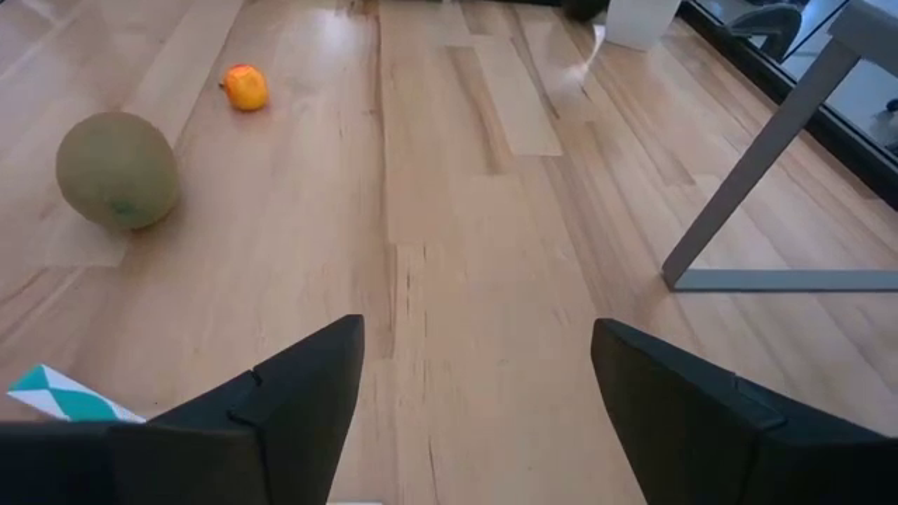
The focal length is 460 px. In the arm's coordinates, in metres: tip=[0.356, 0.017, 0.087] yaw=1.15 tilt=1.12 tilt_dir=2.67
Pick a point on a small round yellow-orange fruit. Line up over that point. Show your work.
Small round yellow-orange fruit: at (244, 84)
Going straight down, the gripper lands at: (446, 477)
Offset right in the image ≈ -0.147 m
Offset up in the image ≈ 0.248 m
Image right, in the arm's axes = (cos(yaw), sin(yaw)) = (cos(1.15), sin(1.15)) = (0.408, 0.913)
Image up, in the arm's axes = (-sin(yaw), cos(yaw)) = (-0.913, 0.408)
Move = offset right × image right + offset up × image up = -0.147 × (0.408, 0.913) + 0.248 × (-0.913, 0.408) = (-0.286, -0.033) m
Goal = tip + move = (0.356, 0.017) + (-0.286, -0.033) = (0.070, -0.016) m
Distance to move = √((-0.286)² + (-0.033)²) = 0.288 m
Lined up before moving (within 0.02 m)? 0.288 ≥ 0.02, so no
